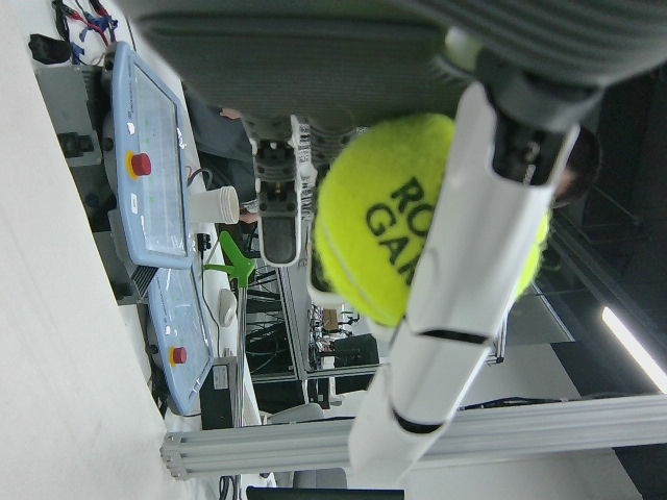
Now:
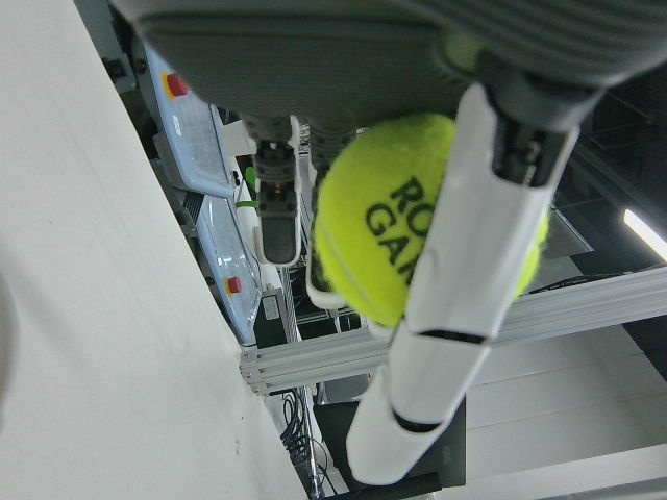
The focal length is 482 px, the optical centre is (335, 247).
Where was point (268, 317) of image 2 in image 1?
[216, 386]
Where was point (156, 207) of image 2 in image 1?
[92, 286]
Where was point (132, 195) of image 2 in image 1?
[65, 276]
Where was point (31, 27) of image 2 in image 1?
out of view
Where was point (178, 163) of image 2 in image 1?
[128, 240]
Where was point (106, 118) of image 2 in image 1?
[52, 200]
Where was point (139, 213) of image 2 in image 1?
[69, 293]
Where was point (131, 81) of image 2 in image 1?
[97, 156]
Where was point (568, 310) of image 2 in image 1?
[496, 436]
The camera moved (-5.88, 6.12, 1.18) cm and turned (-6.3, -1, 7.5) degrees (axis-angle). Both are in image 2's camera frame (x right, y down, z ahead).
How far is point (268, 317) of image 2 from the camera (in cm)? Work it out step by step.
Same point in image 1: (216, 386)
Lens distortion: small
With the camera's turn undone = (216, 386) rotated by (6.3, 1, -7.5) degrees = (243, 343)
Disparity in y = 343 - 317 = 26 px
Pixels from centre = 343 - 247 = 96 px
Depth = (focal length * move down - pixels from centre * move ahead) / disparity = (482 * 6.12 - 96 * 1.18) / 26 = (2949.84 - 113.28) / 26 = 2836.56 / 26 = 109.1 cm
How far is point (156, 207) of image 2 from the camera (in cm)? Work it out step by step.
Same point in image 1: (92, 286)
Lens distortion: small
With the camera's turn undone = (92, 286) rotated by (6.3, 1, -7.5) degrees = (108, 263)
Disparity in y = 263 - 207 = 56 px
Pixels from centre = 263 - 247 = 16 px
Depth = (focal length * move down - pixels from centre * move ahead) / disparity = (482 * 6.12 - 16 * 1.18) / 56 = (2949.84 - 18.88) / 56 = 2930.96 / 56 = 52.3 cm
